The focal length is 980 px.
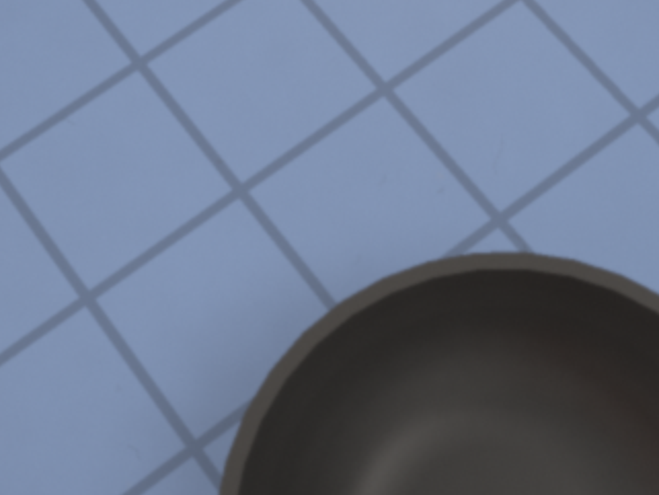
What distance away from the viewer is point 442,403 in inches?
7.09

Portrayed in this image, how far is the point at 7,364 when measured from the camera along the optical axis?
7.60 inches

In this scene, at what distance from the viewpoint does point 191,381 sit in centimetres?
19.0

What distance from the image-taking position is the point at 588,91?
207 mm

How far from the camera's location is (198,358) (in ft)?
0.628

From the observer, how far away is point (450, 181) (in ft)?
0.660

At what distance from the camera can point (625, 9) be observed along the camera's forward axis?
0.213 m

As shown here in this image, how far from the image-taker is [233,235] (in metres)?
0.200

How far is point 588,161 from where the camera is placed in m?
0.201
